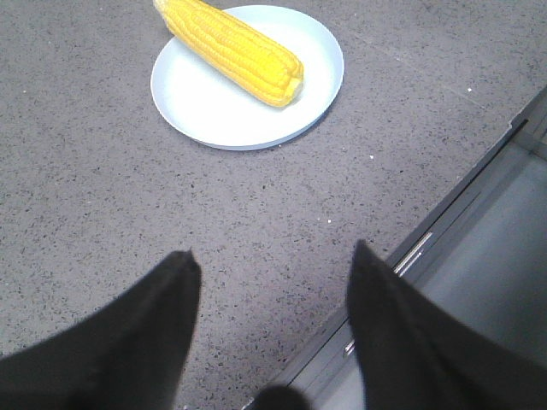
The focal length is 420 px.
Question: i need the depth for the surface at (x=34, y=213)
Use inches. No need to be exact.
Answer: The camera is separated from the surface at (x=34, y=213) by 14 in.

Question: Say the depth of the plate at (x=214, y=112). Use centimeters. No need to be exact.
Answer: From where the picture was taken, the plate at (x=214, y=112) is about 39 cm away.

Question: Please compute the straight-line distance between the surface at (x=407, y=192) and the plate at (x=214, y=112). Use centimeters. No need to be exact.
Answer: Measured in 3D, the distance from the surface at (x=407, y=192) to the plate at (x=214, y=112) is 19 cm.

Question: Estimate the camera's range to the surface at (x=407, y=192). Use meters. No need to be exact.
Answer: Measured from the camera, the surface at (x=407, y=192) is 0.34 m away.

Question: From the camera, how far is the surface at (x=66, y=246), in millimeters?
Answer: Looking through the camera, the surface at (x=66, y=246) is about 340 mm away.

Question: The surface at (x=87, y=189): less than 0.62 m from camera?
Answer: yes

